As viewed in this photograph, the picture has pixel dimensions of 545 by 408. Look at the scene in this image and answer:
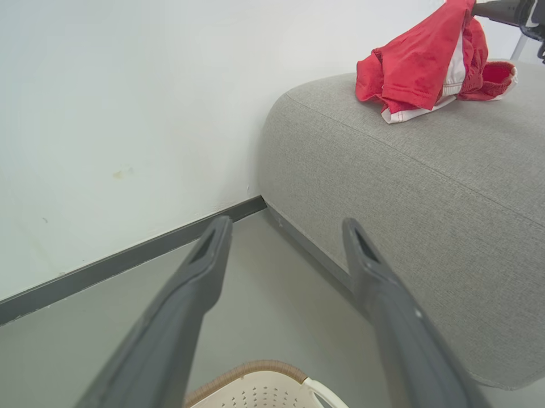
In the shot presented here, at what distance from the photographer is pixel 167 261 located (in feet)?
1.930

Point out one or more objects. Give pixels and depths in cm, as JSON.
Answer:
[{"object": "grey sofa seat", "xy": [487, 187], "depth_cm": 28.6}]

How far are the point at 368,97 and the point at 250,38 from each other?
0.235 metres

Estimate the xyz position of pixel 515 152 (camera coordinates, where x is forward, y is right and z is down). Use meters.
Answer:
(0.315, 0.300, -0.065)

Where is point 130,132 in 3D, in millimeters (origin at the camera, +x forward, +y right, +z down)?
(444, -224, -113)

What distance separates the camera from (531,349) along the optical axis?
0.263m

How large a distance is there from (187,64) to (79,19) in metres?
0.147

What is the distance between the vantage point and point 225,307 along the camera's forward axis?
51.1cm

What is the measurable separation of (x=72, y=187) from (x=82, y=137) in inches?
3.27

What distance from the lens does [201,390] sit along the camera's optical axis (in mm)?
280

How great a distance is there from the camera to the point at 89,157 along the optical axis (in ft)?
1.400

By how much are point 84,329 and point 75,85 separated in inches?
15.40

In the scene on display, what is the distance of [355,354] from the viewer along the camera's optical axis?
0.453 meters

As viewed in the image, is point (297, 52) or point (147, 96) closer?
point (147, 96)

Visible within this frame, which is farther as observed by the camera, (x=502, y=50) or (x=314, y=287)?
(x=502, y=50)

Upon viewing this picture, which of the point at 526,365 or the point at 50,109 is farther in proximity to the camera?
the point at 50,109

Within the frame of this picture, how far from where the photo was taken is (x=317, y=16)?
0.533 m

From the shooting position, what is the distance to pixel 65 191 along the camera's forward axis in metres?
0.429
